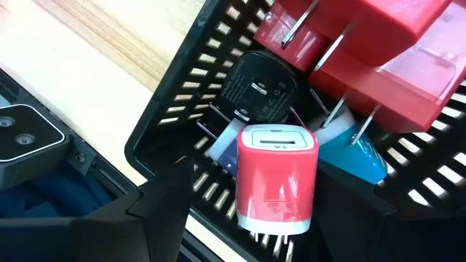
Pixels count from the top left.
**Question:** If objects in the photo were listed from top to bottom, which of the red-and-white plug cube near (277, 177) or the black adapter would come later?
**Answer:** the red-and-white plug cube

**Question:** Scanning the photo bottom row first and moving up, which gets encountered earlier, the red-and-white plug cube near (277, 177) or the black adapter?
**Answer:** the red-and-white plug cube

